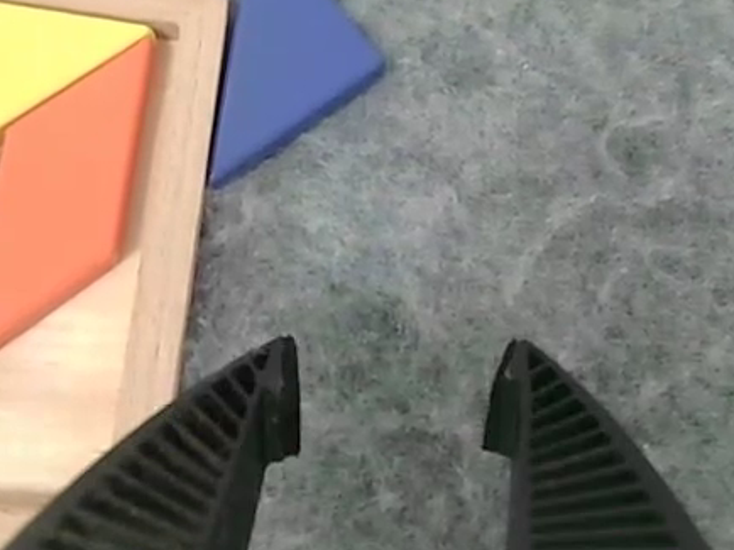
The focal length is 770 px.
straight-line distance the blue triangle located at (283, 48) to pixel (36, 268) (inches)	2.8
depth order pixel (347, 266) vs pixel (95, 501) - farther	pixel (347, 266)
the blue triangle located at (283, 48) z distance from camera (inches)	6.6
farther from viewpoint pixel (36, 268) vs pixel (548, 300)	pixel (548, 300)
